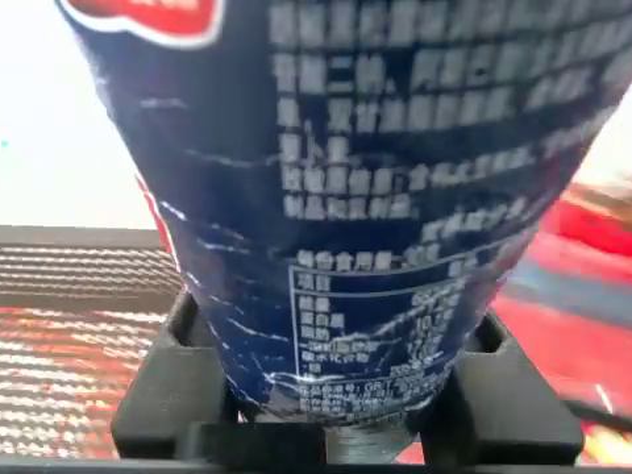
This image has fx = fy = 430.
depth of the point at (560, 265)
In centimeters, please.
Relative to the camera, the point at (560, 265) sits at a depth of 20.6 cm.

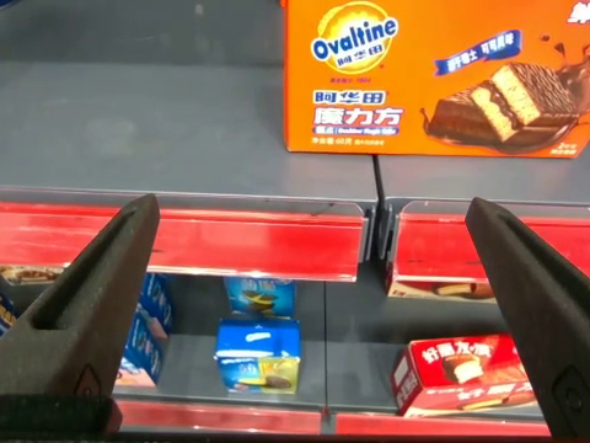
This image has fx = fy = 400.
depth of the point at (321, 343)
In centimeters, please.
Relative to the camera, the point at (321, 343) sits at a depth of 60.9 cm.

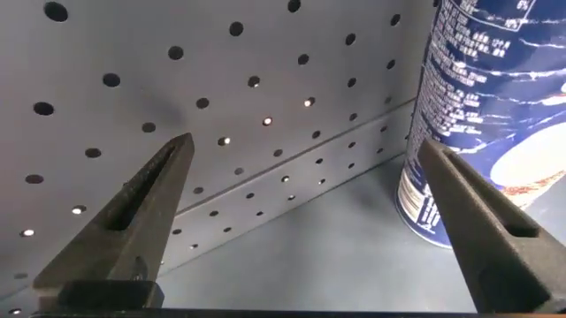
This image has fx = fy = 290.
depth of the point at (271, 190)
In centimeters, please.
Relative to the camera, the point at (271, 190) sits at a depth of 18.8 cm.

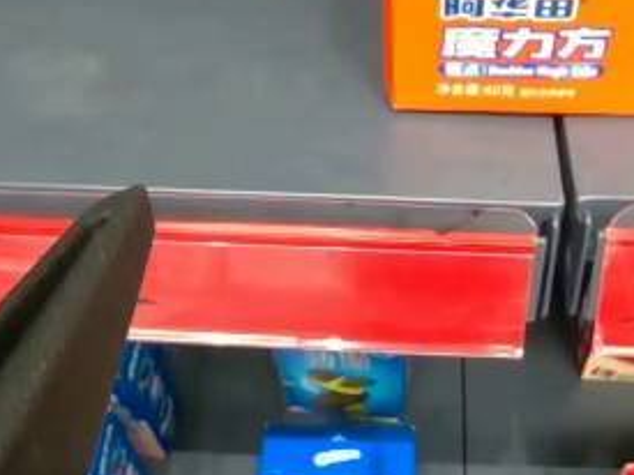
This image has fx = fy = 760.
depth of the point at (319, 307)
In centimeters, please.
Relative to the camera, the point at (319, 307) sits at a depth of 24.0 cm.

